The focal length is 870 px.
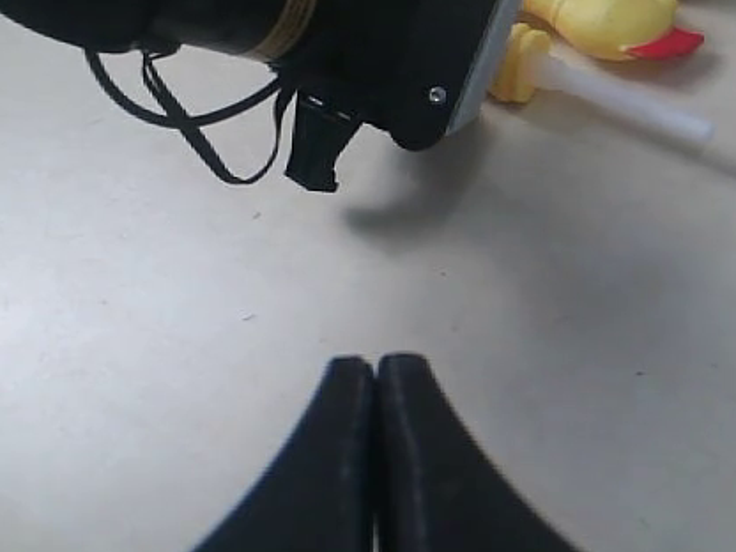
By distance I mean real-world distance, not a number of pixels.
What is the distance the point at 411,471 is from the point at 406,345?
0.31 meters

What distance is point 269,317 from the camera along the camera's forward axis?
0.42 m

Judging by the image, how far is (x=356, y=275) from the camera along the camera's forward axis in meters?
0.42

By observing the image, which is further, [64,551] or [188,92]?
[188,92]

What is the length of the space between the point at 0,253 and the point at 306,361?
18.9 centimetres

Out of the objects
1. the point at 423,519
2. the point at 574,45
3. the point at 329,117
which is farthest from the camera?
the point at 574,45

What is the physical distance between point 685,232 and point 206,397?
0.763 ft

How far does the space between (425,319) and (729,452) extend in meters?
0.14

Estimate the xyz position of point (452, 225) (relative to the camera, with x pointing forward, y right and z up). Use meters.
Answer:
(0.429, 0.041, 0.025)

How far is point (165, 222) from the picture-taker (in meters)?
0.46

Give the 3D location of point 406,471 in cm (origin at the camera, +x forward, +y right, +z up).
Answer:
(8.9, 0.4, -1.9)

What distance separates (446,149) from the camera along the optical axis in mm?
454

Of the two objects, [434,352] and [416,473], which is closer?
[416,473]

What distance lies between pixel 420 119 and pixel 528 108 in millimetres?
148

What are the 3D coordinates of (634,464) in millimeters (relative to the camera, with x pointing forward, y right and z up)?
(355, 105, -74)

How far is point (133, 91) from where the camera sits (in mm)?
522

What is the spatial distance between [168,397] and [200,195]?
115 mm

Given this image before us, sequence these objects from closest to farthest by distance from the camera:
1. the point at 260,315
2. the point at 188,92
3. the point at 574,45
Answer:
the point at 260,315 < the point at 574,45 < the point at 188,92

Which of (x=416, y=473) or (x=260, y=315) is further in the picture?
(x=260, y=315)

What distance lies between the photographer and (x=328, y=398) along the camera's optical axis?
10.4cm

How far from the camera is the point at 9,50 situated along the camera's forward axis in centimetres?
56.5

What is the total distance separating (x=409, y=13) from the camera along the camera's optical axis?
1.056ft

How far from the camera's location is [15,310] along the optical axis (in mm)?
450
